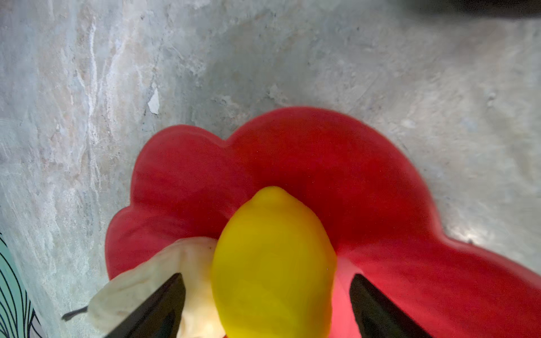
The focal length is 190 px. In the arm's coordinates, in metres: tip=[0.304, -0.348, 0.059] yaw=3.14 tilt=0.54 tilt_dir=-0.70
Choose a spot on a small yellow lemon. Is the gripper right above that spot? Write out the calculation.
Small yellow lemon: at (275, 256)
Going straight down, the gripper lands at: (264, 283)
Error right in the image ≈ 0.008 m
Error up in the image ≈ 0.019 m
Image right, in the arm's axes = (cos(yaw), sin(yaw)) = (cos(3.14), sin(3.14)) = (-1.000, 0.002)
Image up, in the arm's axes = (-sin(yaw), cos(yaw)) = (-0.002, -1.000)
Move = error right × image right + error up × image up = 0.008 × (-1.000, 0.002) + 0.019 × (-0.002, -1.000) = (-0.008, -0.019) m
Goal = tip + move = (0.304, -0.348) + (-0.008, -0.019) = (0.296, -0.367) m
Distance to move = √((-0.008)² + (-0.019)²) = 0.021 m
Lined up (within 0.02 m)? 0.021 ≥ 0.02, so no
